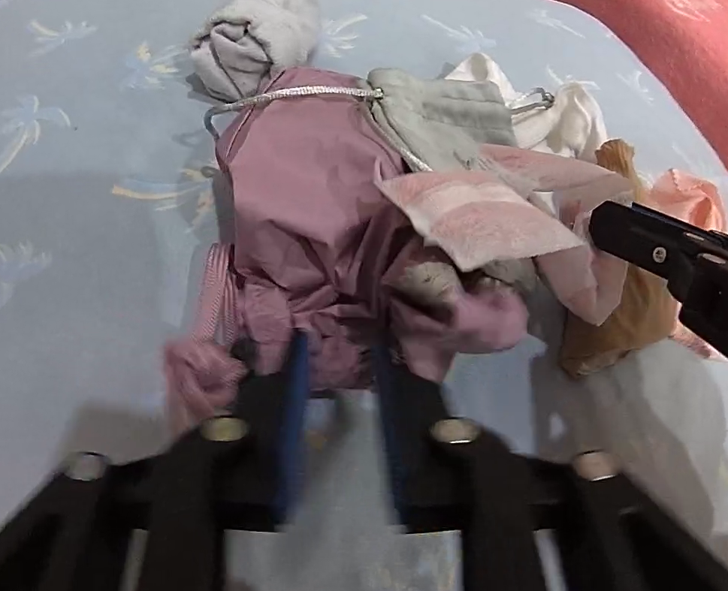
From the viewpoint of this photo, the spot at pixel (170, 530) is 0.056 m away.
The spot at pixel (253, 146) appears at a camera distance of 0.122 m.
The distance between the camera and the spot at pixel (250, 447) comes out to 0.078 m.
